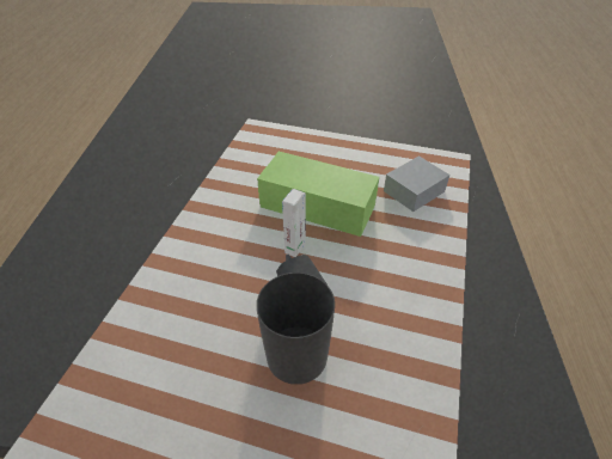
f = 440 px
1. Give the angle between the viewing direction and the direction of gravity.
45°
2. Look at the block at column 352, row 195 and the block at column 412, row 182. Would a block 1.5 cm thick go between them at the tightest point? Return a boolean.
true
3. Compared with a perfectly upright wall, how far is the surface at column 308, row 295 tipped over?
2°
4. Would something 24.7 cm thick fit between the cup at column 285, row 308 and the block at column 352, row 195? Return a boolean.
false
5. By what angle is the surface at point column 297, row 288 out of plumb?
2°
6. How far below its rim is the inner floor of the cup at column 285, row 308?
8.2 cm
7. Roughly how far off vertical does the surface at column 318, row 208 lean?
0°
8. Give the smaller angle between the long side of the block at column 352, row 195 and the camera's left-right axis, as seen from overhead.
23°
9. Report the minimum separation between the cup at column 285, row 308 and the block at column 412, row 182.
22.0 cm
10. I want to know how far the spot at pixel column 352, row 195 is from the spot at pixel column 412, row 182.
9.8 cm
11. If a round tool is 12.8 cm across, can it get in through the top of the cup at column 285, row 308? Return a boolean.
false
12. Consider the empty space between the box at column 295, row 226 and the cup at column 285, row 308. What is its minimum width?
9.2 cm
